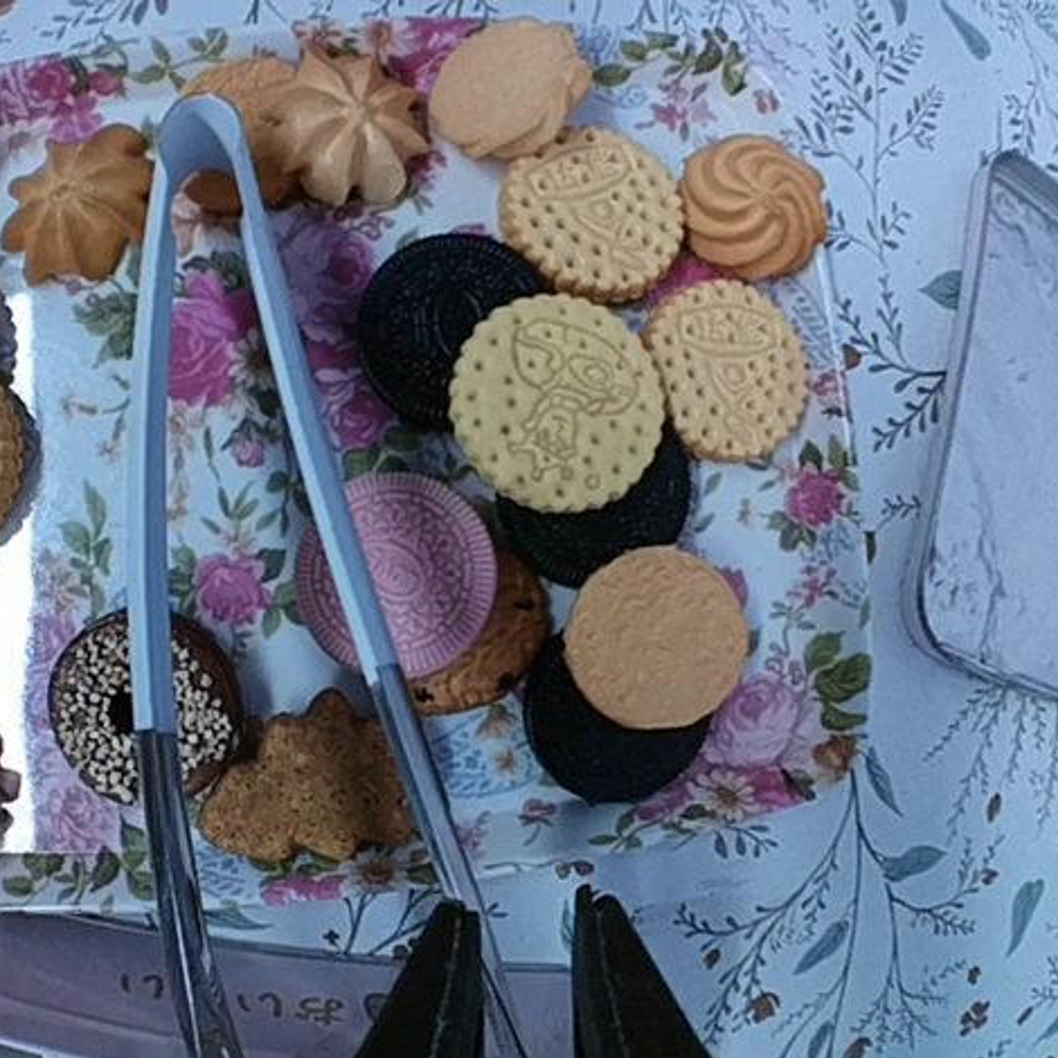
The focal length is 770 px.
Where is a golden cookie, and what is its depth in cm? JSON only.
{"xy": [554, 395], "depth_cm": 16.2}
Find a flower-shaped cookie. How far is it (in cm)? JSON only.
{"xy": [345, 133], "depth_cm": 15.7}
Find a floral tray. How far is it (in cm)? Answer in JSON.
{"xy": [775, 523], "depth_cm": 19.7}
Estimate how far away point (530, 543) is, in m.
0.169
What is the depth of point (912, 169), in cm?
21.7
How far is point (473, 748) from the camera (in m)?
0.179
